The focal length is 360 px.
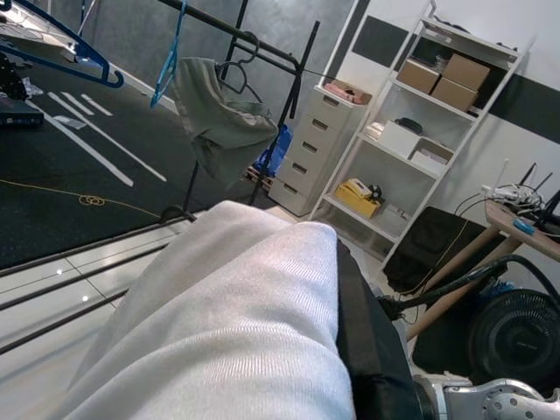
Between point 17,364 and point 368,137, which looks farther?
point 368,137

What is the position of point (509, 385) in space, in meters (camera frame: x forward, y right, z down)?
(0.325, 0.211, 0.164)

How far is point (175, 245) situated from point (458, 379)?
32.1 centimetres

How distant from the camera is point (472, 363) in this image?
114.0cm

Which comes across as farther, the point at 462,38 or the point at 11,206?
the point at 462,38

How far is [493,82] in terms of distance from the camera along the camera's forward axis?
5.847ft

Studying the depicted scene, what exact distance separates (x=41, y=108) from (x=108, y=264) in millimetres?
1140

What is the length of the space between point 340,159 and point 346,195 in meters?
0.218

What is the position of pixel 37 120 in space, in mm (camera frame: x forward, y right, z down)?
(1628, -1143, -415)

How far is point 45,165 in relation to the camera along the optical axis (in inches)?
56.56

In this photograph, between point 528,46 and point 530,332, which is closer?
point 530,332

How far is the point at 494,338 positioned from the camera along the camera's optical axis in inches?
43.79

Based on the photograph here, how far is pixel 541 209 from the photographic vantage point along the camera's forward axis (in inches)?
53.12

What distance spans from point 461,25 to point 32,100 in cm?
226.8

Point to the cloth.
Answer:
[227,324]

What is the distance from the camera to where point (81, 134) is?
69.90 inches

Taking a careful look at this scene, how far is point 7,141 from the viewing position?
1.455 meters

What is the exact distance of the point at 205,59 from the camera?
3.225 feet
